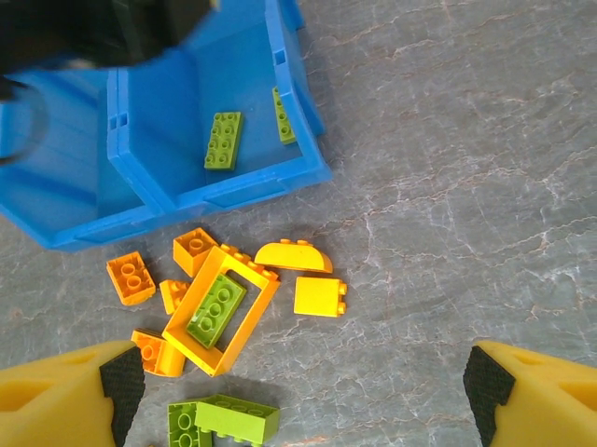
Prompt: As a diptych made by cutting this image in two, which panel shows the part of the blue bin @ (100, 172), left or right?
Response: left

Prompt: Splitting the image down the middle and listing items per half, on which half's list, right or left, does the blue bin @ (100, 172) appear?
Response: left

